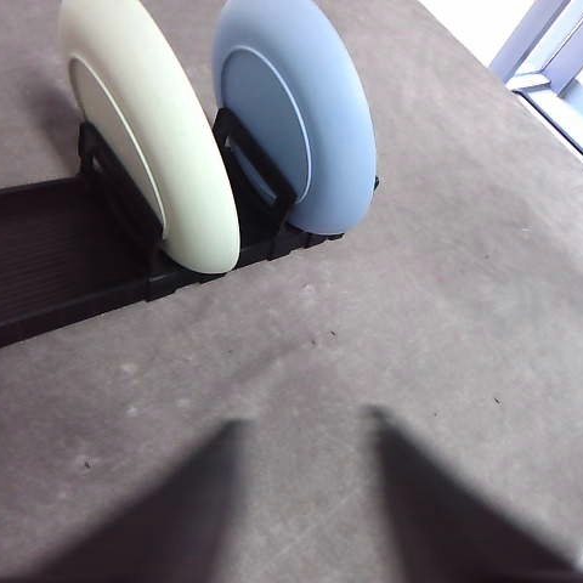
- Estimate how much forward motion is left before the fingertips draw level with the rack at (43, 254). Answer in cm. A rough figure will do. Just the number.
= 27
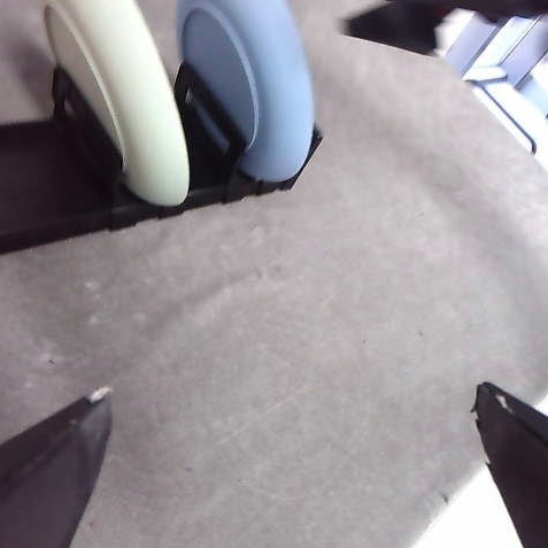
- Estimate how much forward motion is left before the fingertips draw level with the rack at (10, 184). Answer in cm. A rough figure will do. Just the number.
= 31
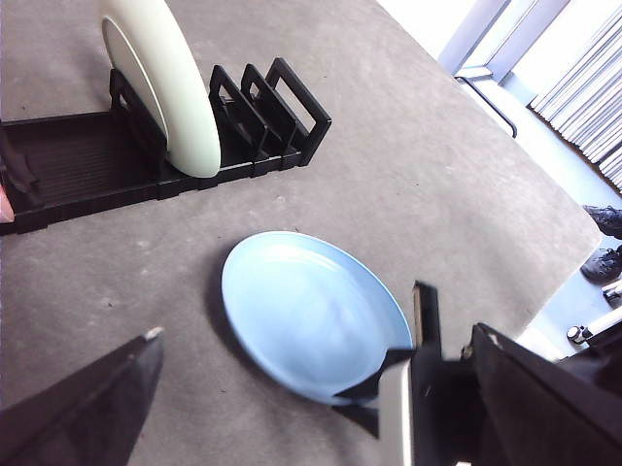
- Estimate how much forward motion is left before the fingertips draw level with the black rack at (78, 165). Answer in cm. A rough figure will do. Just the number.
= 32
